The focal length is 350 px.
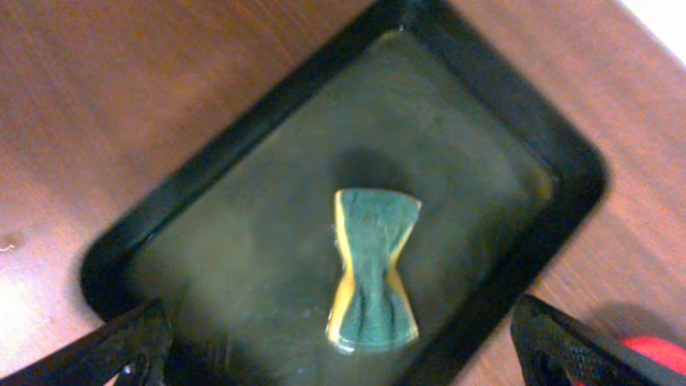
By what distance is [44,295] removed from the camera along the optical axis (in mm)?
206

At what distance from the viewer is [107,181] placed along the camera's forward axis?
22.1 cm

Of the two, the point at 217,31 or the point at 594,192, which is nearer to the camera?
the point at 594,192

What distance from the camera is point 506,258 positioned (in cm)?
24.3

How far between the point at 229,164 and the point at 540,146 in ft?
0.723

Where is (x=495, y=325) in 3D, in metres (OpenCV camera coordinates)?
(0.088, 0.076, 0.200)

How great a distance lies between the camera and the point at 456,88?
262 millimetres

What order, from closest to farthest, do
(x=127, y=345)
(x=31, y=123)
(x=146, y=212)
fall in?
(x=127, y=345) → (x=146, y=212) → (x=31, y=123)

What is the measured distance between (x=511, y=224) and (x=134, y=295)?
0.253 m

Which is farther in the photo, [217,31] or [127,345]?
[217,31]

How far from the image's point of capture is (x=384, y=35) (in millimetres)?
261

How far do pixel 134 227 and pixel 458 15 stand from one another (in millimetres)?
244

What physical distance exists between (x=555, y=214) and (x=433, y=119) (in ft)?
0.361

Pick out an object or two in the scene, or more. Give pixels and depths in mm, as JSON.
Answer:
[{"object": "wet tray floor", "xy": [245, 247], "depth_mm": 223}, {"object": "sponge", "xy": [373, 269], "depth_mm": 204}]

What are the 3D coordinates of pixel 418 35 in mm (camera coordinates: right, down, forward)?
(57, -120, 263)

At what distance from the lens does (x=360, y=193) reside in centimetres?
21.1

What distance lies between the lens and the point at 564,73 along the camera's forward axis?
0.919 ft

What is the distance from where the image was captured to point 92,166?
0.222 meters
